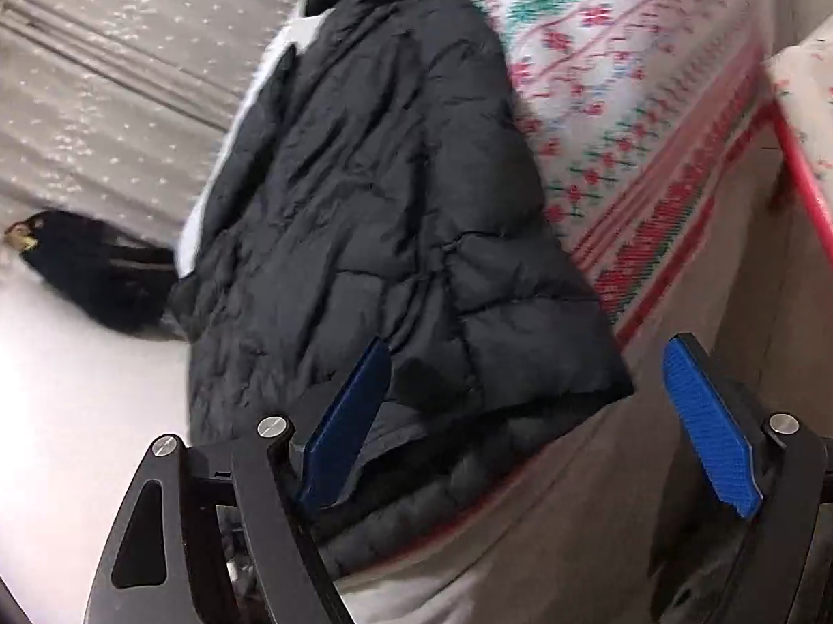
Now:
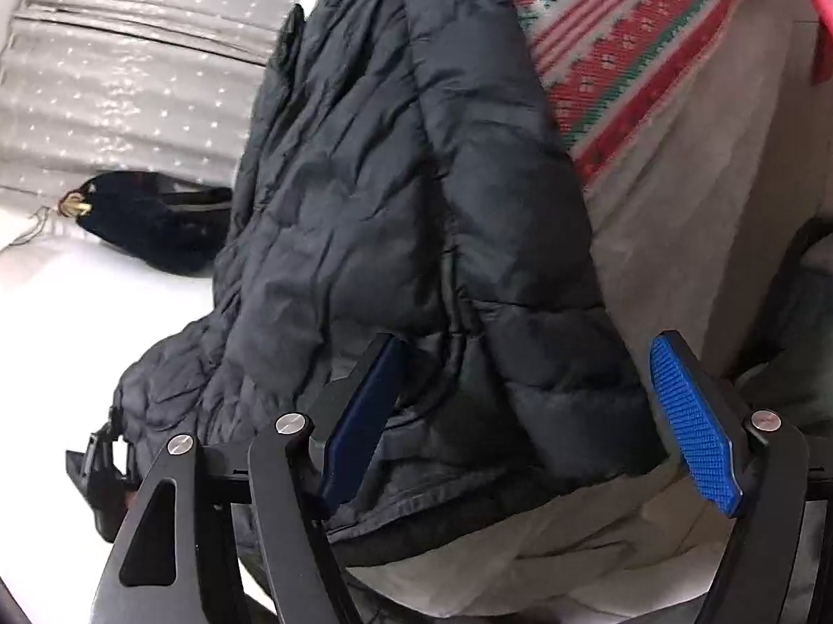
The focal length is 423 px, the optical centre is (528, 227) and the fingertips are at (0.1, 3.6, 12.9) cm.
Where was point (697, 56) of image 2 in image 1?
[685, 259]
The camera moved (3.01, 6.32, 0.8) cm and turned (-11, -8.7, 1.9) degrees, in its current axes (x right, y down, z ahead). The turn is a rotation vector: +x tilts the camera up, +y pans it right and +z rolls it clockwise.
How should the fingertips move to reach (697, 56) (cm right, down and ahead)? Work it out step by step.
In image 1: (685, 259)
Lens distortion: too large to triangulate
Depth by eye ≈ 19.5 cm
Right of the camera ≈ 8.9 cm
Down from the camera ≈ -9.0 cm
Offset = (right, down, depth) - fingertips = (8.9, -9.0, 19.5) - (0.1, 3.6, 12.9) = (8.8, -12.6, 6.6) cm
Between the fingers? no
